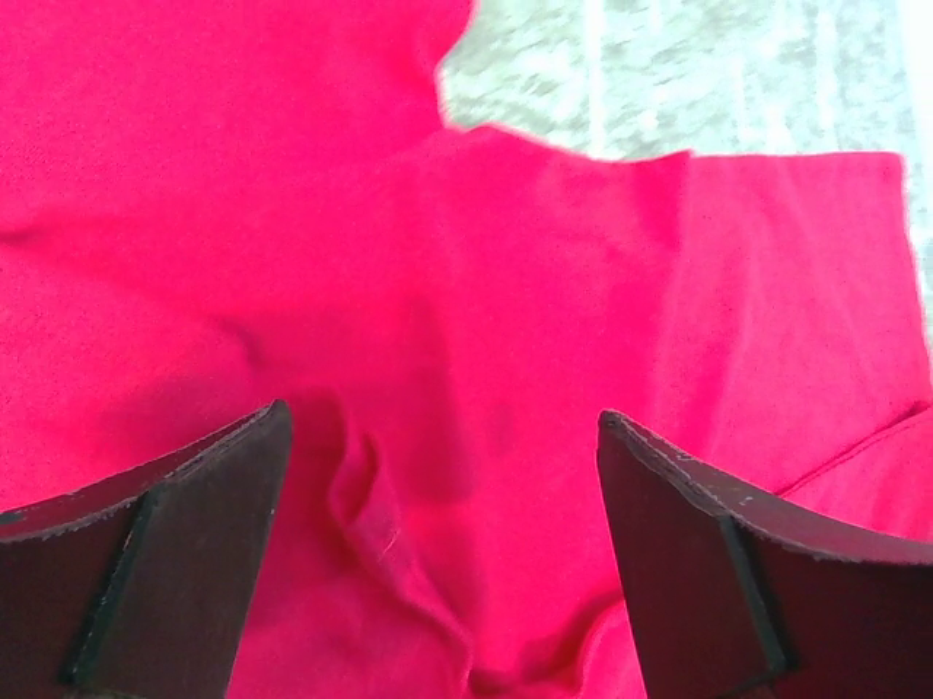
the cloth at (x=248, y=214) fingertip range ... 0.085 meters
